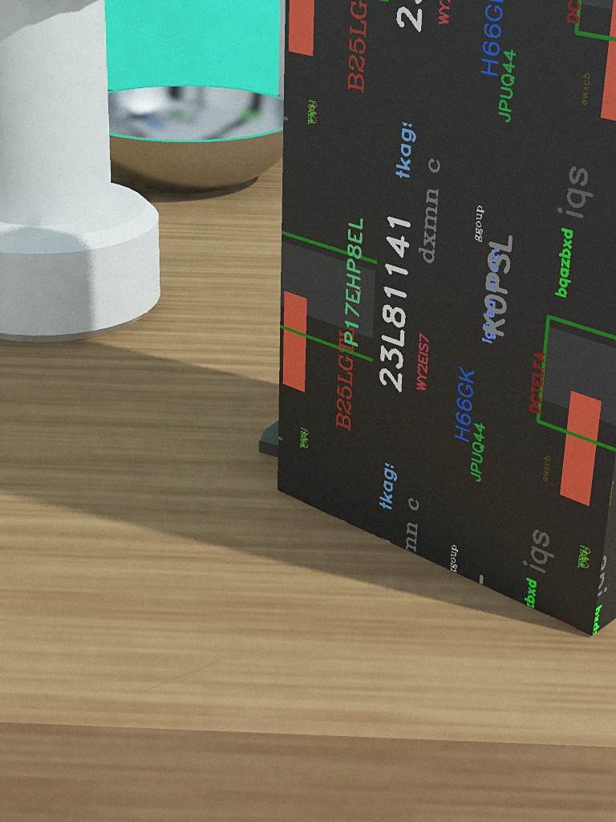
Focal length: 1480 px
<question>What distance separates pixel (607, 486) from the camera? I need it in centimetres.</question>
<answer>31.0 cm.</answer>
<question>Is the bowl located at (191, 123) in excess of 40 cm from the lens? (Y/N)</question>
<answer>Y.</answer>
<question>Can you tell how far pixel (270, 289) is from the camera? I need it in centimetres.</question>
<answer>51.8 cm.</answer>
<question>How far away from the viewer does pixel (14, 616) sit? I need it in centimetres.</question>
<answer>32.8 cm.</answer>
<question>Could you estimate how far pixel (105, 784) is from the camera? I need it in centimetres.</question>
<answer>30.2 cm.</answer>
<question>Distance of pixel (42, 384) from the lens? I need it in centimetres.</question>
<answer>44.1 cm.</answer>
<question>What's the 3D distance pixel (14, 616) to the bowl located at (191, 123)? I need it in centimetres.</question>
<answer>38.5 cm.</answer>
